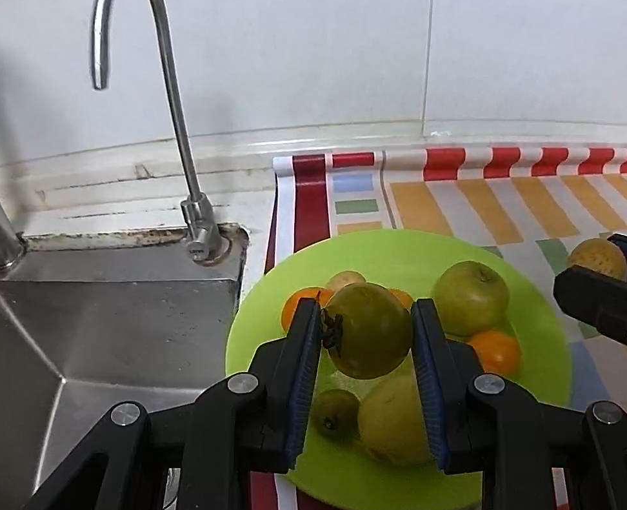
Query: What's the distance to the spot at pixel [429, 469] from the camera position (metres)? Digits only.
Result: 0.18
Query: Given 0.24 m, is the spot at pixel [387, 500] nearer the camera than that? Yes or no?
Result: Yes.
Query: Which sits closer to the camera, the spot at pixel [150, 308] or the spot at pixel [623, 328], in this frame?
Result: spot at pixel [623, 328]
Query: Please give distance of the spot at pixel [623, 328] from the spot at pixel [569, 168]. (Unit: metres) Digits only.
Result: 0.39
